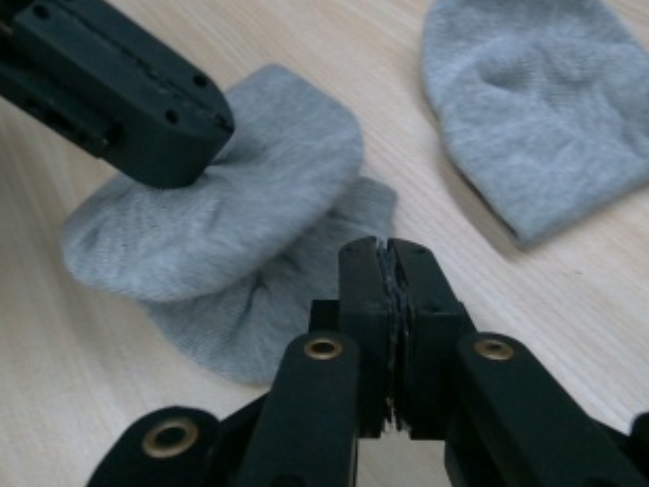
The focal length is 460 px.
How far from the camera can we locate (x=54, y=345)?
13.4 cm

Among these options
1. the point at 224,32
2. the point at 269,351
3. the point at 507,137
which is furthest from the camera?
the point at 224,32

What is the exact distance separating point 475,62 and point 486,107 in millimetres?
19

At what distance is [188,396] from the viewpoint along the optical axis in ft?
0.400

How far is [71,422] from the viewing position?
12.3 cm

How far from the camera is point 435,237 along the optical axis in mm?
138

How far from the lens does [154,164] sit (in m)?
0.094

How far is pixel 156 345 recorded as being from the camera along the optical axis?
13.1 centimetres

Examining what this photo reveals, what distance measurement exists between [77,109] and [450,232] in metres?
0.101

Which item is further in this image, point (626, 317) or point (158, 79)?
point (626, 317)

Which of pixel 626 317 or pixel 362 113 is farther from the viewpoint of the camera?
pixel 362 113

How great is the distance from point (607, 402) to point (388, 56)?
0.139 m

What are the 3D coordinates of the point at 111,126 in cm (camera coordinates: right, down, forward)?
(-4.0, -2.2, 8.9)

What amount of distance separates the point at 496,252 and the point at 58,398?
12.8 cm

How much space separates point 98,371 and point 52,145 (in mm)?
92

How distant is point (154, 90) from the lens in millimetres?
89

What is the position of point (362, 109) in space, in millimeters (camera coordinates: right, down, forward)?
(14, -48, 166)

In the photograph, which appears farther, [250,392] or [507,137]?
[507,137]

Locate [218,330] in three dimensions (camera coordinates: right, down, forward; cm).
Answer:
(-2.7, 2.3, 12.0)

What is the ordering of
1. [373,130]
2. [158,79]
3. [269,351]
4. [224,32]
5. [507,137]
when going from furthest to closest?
[224,32]
[373,130]
[507,137]
[269,351]
[158,79]

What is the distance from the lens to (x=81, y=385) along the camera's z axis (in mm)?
127

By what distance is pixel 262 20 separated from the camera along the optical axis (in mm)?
197
